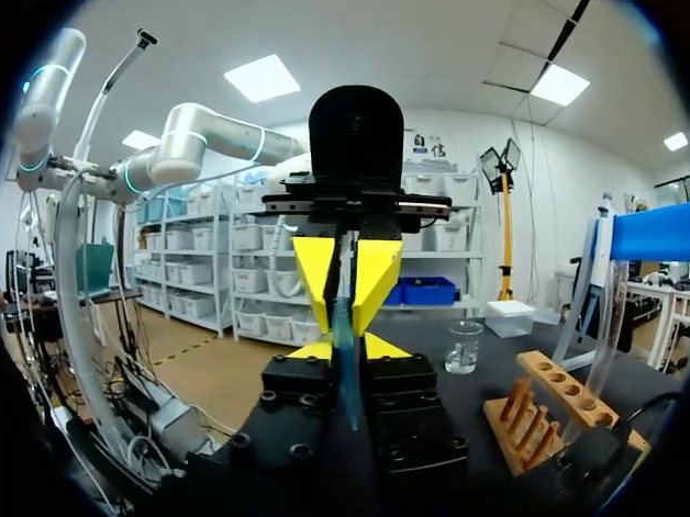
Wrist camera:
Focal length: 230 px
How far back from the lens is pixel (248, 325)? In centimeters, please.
211.0cm from the camera.
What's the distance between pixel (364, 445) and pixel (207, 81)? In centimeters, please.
~279.8cm
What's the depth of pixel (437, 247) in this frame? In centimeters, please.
I'd estimate 173.6cm.
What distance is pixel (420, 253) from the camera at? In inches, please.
Depth: 69.0in.
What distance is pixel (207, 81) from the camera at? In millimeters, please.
1523mm, roughly.
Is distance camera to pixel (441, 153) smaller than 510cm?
yes
